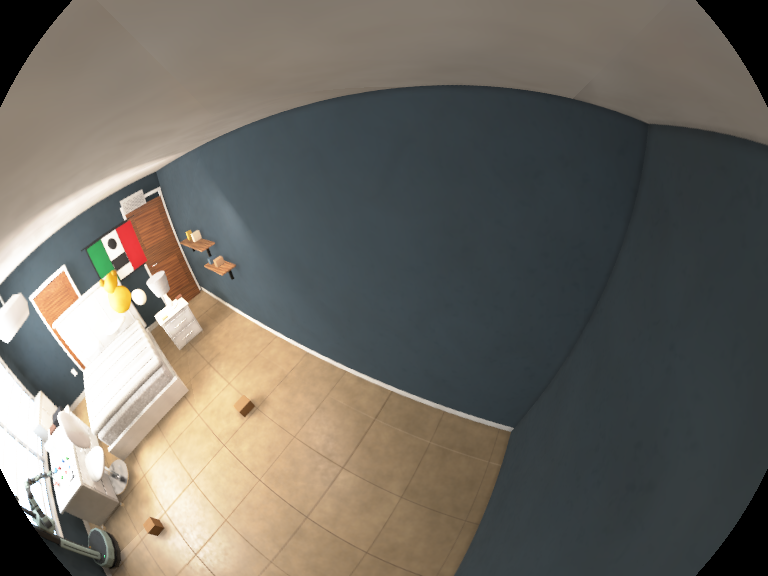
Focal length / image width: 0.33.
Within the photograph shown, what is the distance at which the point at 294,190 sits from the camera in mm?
1695

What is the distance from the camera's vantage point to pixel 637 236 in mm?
693

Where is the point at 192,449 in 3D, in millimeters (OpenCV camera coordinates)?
(-2217, 1870, 1947)

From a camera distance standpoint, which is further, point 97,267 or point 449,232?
point 97,267

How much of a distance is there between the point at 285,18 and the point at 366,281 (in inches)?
67.21

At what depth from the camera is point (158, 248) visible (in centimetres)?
341.5

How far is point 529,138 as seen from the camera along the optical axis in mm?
853

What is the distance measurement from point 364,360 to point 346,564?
6.724 feet

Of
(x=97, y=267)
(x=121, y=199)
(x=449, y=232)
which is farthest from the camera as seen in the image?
(x=121, y=199)

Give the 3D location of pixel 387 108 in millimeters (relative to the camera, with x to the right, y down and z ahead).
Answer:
(18, -906, 1072)

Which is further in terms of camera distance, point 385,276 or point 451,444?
point 451,444

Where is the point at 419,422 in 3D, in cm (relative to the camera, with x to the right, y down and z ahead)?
(36.0, 136.5, 233.5)

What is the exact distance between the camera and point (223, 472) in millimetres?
1806

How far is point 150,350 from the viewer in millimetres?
2341

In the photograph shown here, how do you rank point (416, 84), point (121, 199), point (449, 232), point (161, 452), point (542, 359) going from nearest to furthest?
point (416, 84) < point (449, 232) < point (542, 359) < point (161, 452) < point (121, 199)

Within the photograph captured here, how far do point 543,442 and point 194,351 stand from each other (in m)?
4.474

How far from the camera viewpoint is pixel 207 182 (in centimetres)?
224.0

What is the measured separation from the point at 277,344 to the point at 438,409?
90.19 inches

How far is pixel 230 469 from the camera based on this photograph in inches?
72.81

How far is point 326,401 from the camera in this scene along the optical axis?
2592 mm

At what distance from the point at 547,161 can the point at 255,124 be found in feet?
6.333

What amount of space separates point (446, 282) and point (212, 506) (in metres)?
3.057
